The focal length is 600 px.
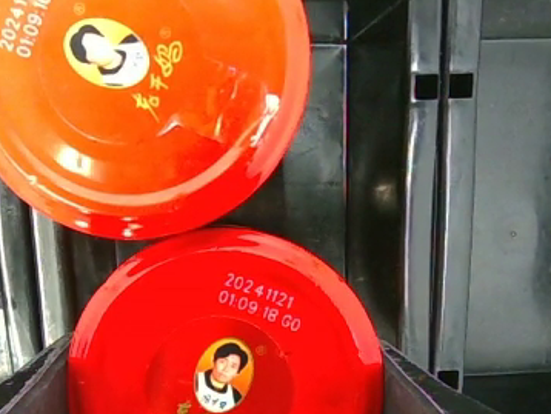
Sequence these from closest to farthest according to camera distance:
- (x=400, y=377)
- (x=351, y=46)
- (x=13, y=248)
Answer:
(x=400, y=377)
(x=13, y=248)
(x=351, y=46)

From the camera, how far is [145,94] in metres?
0.11

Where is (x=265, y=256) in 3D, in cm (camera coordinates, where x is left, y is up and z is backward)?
(0.2, -1.0, -11.9)

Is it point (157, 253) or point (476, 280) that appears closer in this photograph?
point (157, 253)

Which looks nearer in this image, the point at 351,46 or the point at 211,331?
the point at 211,331

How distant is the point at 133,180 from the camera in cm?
11.4

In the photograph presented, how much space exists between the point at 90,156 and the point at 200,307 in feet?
0.12

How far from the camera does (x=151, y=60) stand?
0.11 m

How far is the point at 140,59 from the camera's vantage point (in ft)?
0.37

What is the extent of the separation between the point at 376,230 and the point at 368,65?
0.06 m

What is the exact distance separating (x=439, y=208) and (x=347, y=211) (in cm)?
7.6

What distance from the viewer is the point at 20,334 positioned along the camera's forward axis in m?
0.17

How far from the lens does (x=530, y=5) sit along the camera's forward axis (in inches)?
7.51

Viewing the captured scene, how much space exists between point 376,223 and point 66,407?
13.0 cm

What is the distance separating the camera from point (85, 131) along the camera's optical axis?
0.11 metres

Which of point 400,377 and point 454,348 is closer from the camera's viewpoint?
point 400,377

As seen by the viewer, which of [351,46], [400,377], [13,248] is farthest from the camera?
[351,46]

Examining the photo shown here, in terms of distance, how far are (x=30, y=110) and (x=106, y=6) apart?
0.078ft

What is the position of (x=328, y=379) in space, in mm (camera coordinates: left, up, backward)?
(-11, -35, -119)

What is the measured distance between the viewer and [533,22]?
9.80 inches

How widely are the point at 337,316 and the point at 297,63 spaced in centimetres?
4.9

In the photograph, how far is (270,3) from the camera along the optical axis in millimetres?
113

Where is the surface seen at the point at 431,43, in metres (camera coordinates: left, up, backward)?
(-0.043, 0.045, -0.178)
